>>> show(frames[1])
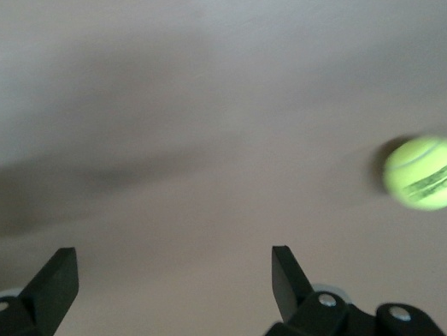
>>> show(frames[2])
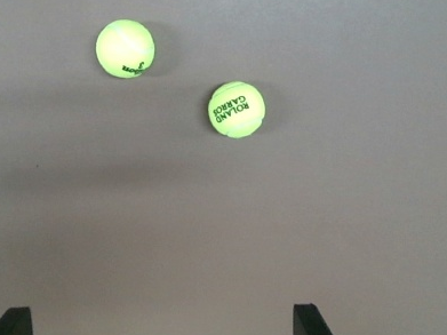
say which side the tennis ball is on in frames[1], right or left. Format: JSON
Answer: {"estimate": "right"}
